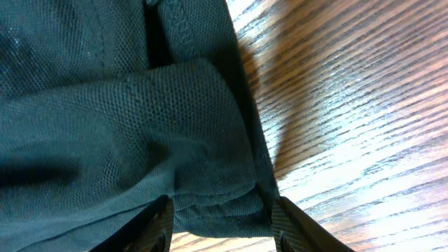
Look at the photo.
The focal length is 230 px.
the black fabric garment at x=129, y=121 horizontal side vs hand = left
